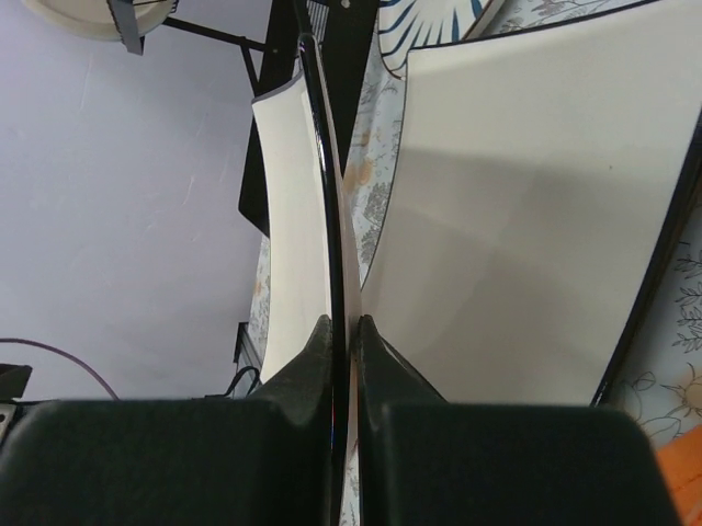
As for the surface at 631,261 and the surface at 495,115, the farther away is the surface at 495,115.
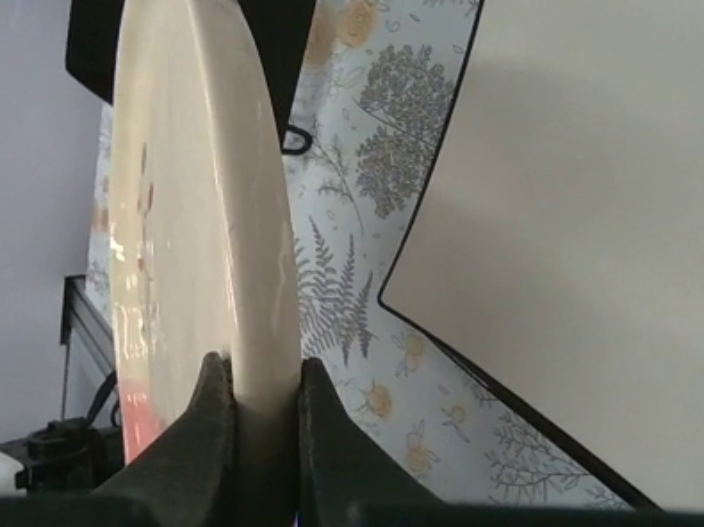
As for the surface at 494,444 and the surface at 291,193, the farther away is the surface at 291,193.
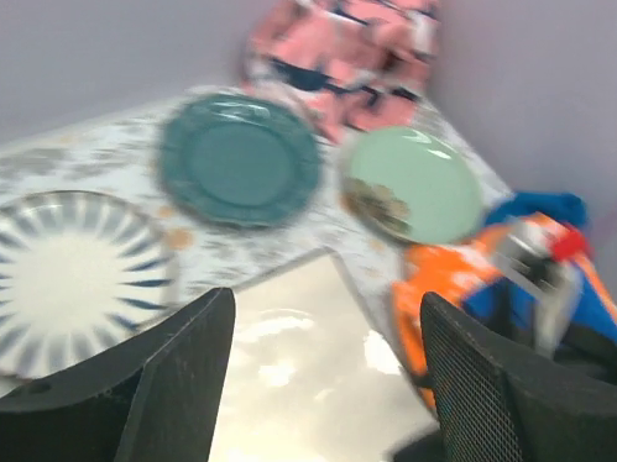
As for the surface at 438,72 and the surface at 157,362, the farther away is the surface at 438,72.
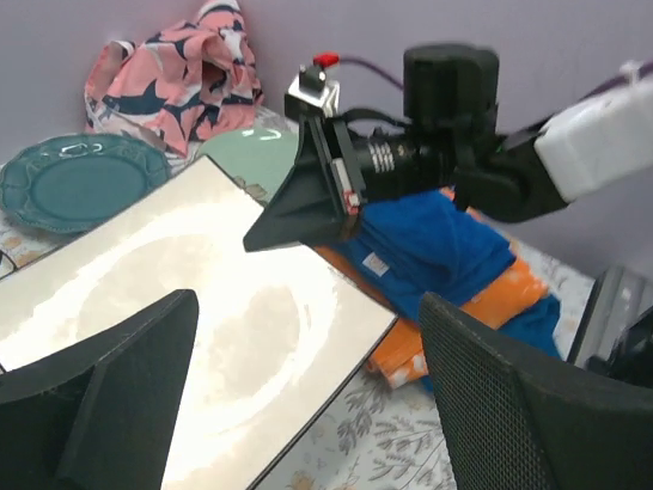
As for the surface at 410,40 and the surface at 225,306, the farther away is the surface at 410,40.
